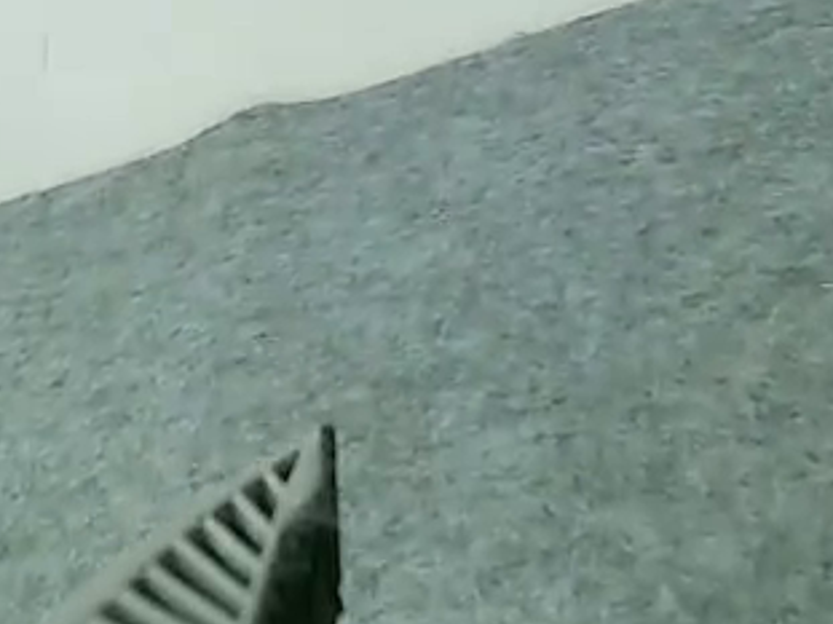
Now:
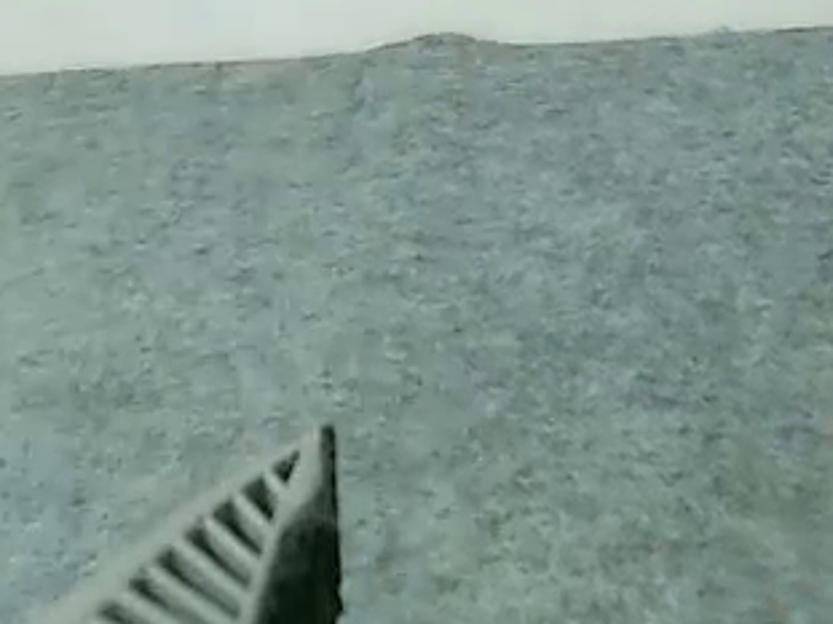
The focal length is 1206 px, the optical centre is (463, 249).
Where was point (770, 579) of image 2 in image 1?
[634, 563]
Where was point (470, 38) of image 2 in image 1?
[280, 104]
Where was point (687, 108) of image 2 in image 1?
[497, 120]
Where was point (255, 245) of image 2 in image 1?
[106, 363]
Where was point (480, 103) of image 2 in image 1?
[302, 164]
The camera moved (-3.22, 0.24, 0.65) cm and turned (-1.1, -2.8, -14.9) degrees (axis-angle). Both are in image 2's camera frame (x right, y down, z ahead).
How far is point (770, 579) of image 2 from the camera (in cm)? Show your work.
In image 1: (634, 563)
Lens distortion: small
Without the rotation = (634, 563) rotated by (1.1, 2.8, 14.9) degrees = (609, 582)
Disparity in x = 609 - 770 = -161 px
Pixels from centre = 609 - 463 = 146 px
Depth = (focal length * move right - pixels from centre * move ahead) / disparity = (1206 * (-3.22) - 146 * 0.65) / (-161) = (-3883.32 - 94.9) / (-161) = -3978.22 / (-161) = 24.7 cm
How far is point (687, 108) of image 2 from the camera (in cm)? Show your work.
In image 1: (497, 120)
Lens distortion: small
Without the rotation = (497, 120) rotated by (1.1, 2.8, 14.9) degrees = (591, 117)
Disparity in x = 591 - 687 = -96 px
Pixels from centre = 591 - 463 = 128 px
Depth = (focal length * move right - pixels from centre * move ahead) / disparity = (1206 * (-3.22) - 128 * 0.65) / (-96) = (-3883.32 - 83.2) / (-96) = -3966.52 / (-96) = 41.3 cm
